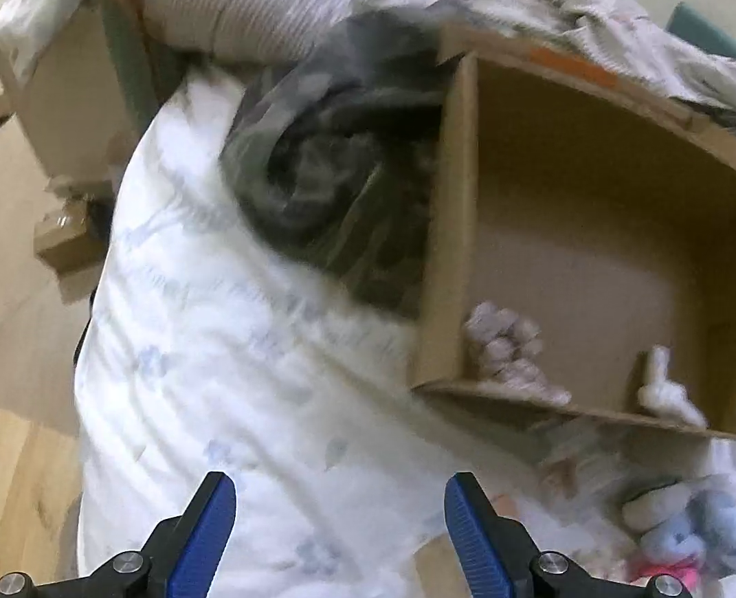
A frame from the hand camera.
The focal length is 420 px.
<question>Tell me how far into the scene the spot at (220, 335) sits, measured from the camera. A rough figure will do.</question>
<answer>25 cm</answer>
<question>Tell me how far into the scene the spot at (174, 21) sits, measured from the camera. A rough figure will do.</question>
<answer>34 cm</answer>
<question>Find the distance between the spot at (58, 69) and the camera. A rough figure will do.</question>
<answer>50 cm</answer>
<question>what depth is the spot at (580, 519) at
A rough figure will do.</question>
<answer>21 cm</answer>
